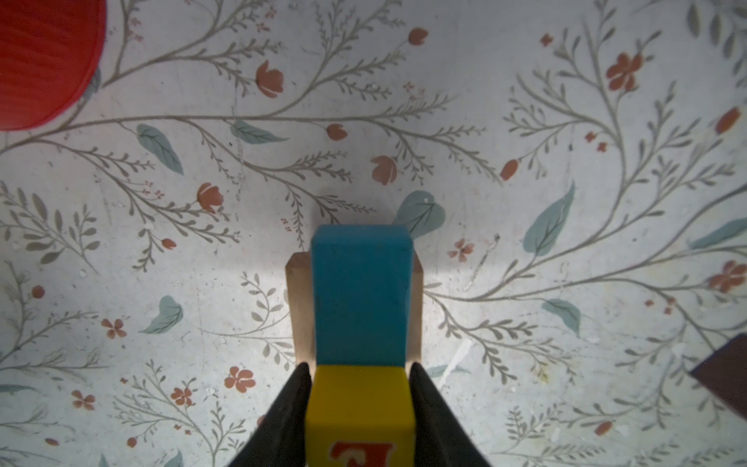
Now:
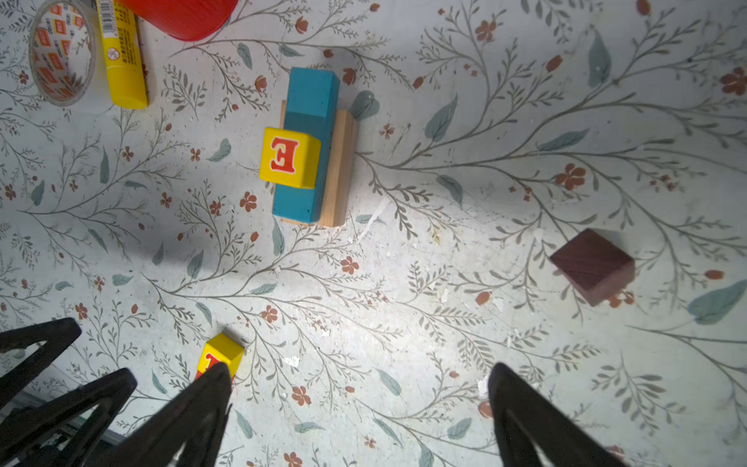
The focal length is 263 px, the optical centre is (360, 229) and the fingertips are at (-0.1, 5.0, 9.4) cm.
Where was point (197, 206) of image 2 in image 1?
[148, 399]
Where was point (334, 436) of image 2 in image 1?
out of view
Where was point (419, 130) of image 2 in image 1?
[514, 242]
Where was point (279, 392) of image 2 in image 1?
out of view
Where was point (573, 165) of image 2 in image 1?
[734, 262]
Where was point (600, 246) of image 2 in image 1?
out of view
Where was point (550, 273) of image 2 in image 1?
[689, 387]
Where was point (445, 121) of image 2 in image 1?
[555, 224]
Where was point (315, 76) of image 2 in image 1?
[371, 256]
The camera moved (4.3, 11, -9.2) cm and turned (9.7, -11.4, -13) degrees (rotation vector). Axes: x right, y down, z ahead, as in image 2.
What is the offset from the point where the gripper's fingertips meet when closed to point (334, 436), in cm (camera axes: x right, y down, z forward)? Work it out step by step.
In image 1: out of view, so can't triangulate
Estimated depth ≈ 23.2 cm
Right of the camera ≈ -2.2 cm
Down from the camera ≈ 17.2 cm
Offset = (right, down, depth) − fingertips = (-2.2, 17.2, 23.2) − (-0.1, 5.0, 9.4) = (-2.1, 12.2, 13.8) cm
Between the fingers? no
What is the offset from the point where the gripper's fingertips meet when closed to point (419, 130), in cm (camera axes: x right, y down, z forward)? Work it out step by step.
In image 1: (514, 242)
Lens distortion: small
Without the rotation = (514, 242) rotated by (-9.7, 11.4, 13) degrees = (588, 341)
Shift in y = 341 − 130 = 211 px
Pixels from centre = 341 − 229 = 112 px
Depth = (focal length × move down − pixels from centre × move ahead) / shift = (263 × 11 − 112 × (-9.2)) / 211 = (2893 − (-1030.4)) / 211 = 3923.4 / 211 = 18.6 cm
Right of the camera ≈ 4.2 cm
Down from the camera ≈ -6.6 cm
Offset = (right, down, depth) − fingertips = (4.2, -6.6, 18.6) − (-0.1, 5.0, 9.4) = (4.3, -11.6, 9.2) cm
Between the fingers? no
